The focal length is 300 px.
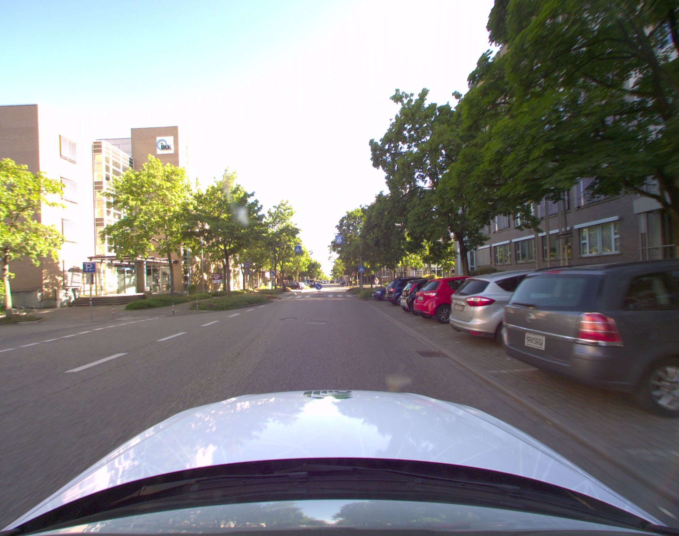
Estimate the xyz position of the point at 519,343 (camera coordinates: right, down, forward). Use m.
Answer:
(2.52, 1.05, 4.26)

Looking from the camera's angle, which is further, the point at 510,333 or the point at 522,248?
the point at 522,248

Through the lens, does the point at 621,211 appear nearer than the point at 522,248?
Yes

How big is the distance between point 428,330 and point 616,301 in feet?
18.3

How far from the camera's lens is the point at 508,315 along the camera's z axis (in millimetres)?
4437

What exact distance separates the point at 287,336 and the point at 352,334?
5.97 ft

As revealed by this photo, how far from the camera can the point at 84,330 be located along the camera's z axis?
37.2 feet

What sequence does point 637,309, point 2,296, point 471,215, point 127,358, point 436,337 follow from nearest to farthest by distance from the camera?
point 637,309, point 127,358, point 436,337, point 471,215, point 2,296

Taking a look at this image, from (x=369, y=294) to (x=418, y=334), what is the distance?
51.6 feet

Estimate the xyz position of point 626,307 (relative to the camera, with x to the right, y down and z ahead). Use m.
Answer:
(3.01, 0.42, 3.27)

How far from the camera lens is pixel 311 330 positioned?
354 inches

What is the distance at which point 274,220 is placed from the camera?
40.7 metres

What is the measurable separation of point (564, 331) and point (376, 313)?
1039 cm

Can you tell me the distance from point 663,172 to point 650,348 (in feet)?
18.2

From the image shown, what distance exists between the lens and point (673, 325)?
325 centimetres

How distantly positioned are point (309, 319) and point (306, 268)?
56.3 metres

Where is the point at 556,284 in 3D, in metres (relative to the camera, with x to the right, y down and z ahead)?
(2.70, 0.21, 3.86)

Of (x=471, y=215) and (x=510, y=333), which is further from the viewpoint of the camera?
(x=471, y=215)

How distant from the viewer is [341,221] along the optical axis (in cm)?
4582

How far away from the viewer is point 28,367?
5.82 metres

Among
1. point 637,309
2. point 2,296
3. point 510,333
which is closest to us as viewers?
point 637,309

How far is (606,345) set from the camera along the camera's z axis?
3.24 metres

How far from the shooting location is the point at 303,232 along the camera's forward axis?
4278 centimetres
